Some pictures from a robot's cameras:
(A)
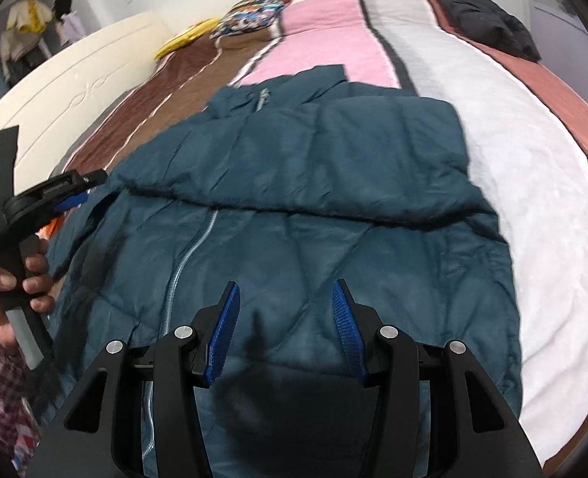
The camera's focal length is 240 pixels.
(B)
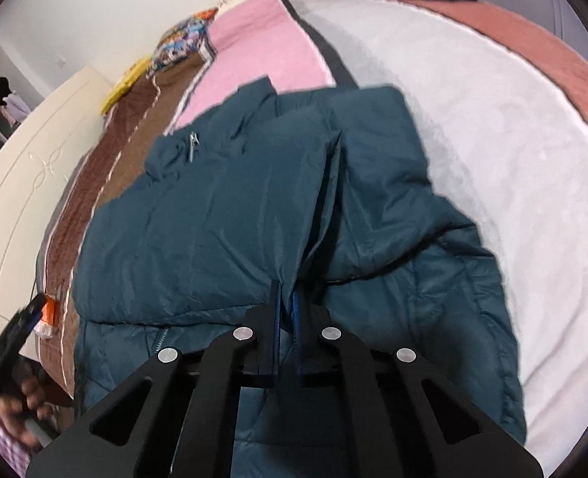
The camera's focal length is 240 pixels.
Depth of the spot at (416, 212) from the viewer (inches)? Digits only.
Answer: 5.2
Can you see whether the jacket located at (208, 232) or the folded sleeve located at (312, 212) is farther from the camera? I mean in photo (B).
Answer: jacket
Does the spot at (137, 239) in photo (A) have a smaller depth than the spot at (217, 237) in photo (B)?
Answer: No.
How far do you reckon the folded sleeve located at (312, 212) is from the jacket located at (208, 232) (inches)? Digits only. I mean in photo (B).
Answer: 3.0
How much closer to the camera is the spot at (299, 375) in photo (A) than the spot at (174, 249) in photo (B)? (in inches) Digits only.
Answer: 1.8
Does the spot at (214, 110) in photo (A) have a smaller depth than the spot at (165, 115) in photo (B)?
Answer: Yes.
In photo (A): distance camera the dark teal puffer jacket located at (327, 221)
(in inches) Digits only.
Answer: 7.4
